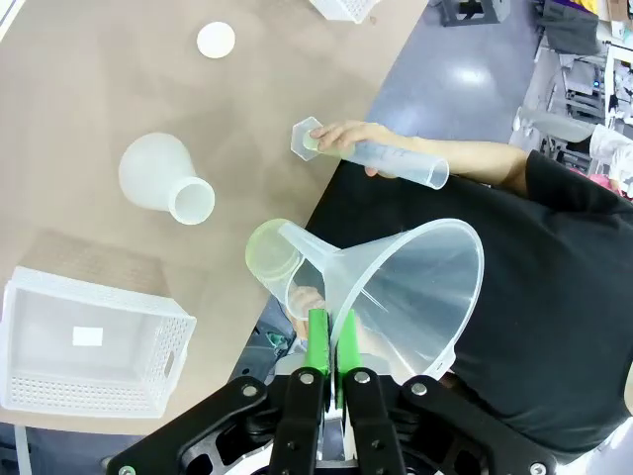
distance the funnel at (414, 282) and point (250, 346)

~130.6 cm

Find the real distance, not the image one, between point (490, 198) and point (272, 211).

~36.2 cm

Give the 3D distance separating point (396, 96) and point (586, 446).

~191.9 cm

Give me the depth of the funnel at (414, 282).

~18.7 cm

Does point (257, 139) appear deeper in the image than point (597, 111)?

no

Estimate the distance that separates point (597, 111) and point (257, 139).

~519.0 cm

